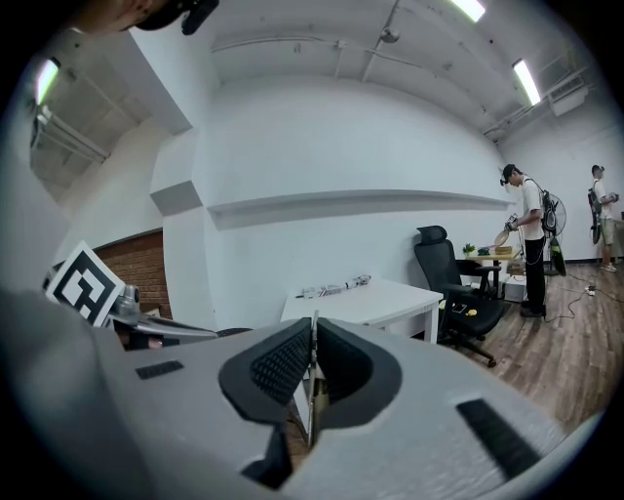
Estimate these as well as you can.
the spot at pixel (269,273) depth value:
110.6 cm
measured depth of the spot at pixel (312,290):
102.4 cm
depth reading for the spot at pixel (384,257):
122.5 cm
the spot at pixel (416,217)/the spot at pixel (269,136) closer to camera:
the spot at pixel (269,136)
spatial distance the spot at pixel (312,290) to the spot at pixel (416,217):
125.5 cm
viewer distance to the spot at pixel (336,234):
119.0 cm
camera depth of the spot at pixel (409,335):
118.6 cm
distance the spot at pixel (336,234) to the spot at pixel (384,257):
48.0 cm
